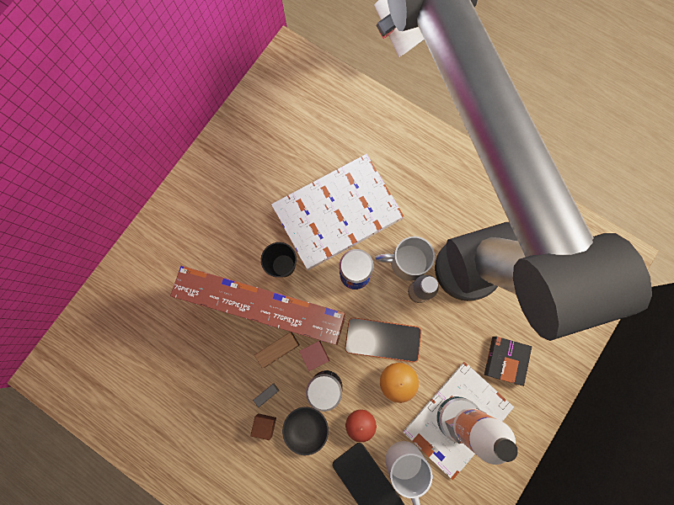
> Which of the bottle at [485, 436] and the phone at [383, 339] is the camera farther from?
The phone.
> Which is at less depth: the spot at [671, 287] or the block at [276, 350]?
The block at [276, 350].
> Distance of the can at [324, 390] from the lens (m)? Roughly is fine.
Approximately 0.86 m.
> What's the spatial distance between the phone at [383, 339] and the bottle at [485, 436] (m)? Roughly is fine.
Approximately 0.32 m.
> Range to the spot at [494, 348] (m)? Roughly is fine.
Approximately 0.96 m.
